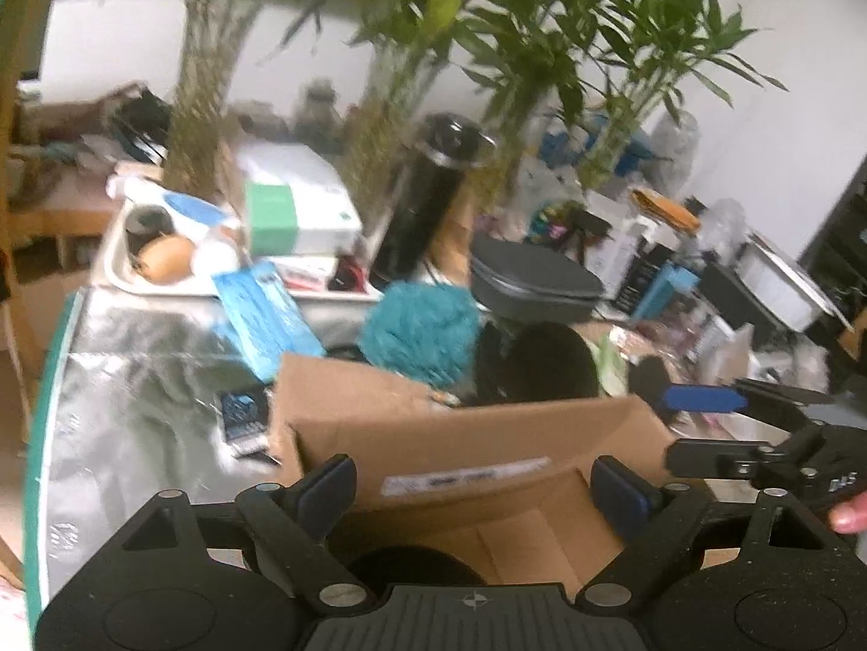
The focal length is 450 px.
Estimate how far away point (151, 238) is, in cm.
38.6
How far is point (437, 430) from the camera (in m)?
0.228
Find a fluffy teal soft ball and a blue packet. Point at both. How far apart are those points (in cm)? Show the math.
Fluffy teal soft ball: at (419, 334), depth ~ 39.8 cm
Blue packet: at (268, 323), depth ~ 41.1 cm
Gap in the image plane ~ 15.6 cm
Depth gap = 41.1 - 39.8 = 1.3 cm
Straight-line distance = sqrt(gap in the image plane**2 + depth gap**2) = sqrt(15.6**2 + 1.3**2) = 15.7 cm
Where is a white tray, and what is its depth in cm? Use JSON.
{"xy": [114, 255], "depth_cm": 37.0}
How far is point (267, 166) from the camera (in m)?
0.504
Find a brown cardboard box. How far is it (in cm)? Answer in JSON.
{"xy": [489, 486], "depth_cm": 29.4}
